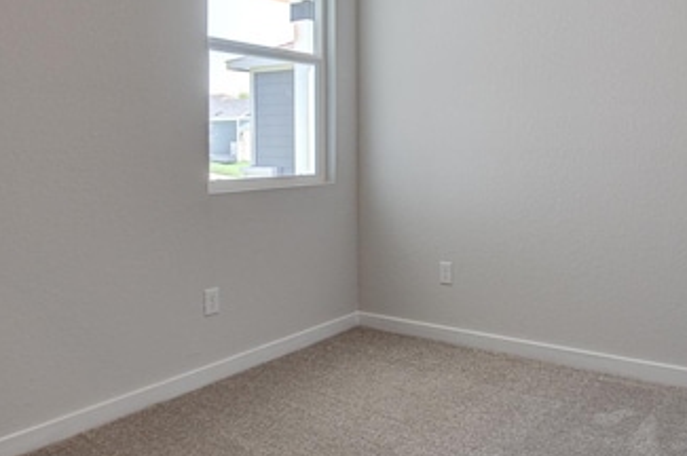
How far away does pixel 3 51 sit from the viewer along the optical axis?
253 centimetres

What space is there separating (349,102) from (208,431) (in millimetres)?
1965

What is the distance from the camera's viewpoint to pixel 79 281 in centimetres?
284

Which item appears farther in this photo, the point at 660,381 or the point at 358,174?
the point at 358,174

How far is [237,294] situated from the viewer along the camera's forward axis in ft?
11.3

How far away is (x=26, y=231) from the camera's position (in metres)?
2.66

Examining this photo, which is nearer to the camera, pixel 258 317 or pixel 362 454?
pixel 362 454

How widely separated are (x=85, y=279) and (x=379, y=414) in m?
1.27

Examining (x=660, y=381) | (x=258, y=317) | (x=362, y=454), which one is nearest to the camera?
(x=362, y=454)

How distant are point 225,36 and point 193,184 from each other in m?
0.73

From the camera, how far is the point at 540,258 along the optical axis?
11.0 ft

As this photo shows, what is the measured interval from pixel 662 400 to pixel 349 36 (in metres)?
2.54

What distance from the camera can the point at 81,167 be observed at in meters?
2.79

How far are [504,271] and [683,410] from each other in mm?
1123

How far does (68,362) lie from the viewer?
2.84 m

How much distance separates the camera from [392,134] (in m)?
3.87

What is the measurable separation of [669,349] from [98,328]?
244cm

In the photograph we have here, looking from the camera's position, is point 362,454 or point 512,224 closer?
point 362,454

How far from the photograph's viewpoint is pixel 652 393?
2.87 metres

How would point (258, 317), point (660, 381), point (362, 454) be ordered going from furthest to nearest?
point (258, 317) > point (660, 381) > point (362, 454)

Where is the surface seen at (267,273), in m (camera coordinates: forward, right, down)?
(3.57, -0.36, 0.21)

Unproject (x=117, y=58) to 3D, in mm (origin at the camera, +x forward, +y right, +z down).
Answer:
(2846, -901, -702)

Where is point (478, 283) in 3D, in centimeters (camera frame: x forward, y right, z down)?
(361, 74, 30)
